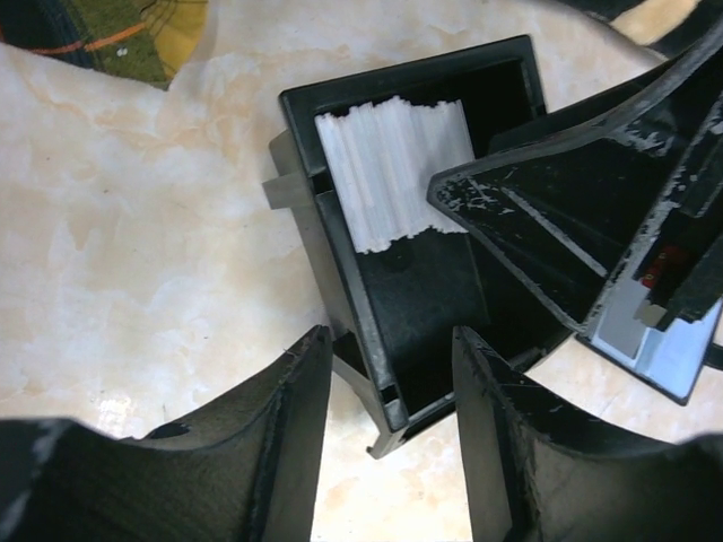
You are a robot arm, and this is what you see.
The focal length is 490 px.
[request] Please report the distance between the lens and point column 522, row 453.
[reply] Approximately 2.6 inches
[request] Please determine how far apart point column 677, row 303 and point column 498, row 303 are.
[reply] Approximately 6.3 inches
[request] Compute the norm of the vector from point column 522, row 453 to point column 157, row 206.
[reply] Approximately 8.3 inches
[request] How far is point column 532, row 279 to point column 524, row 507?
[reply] Approximately 4.4 inches
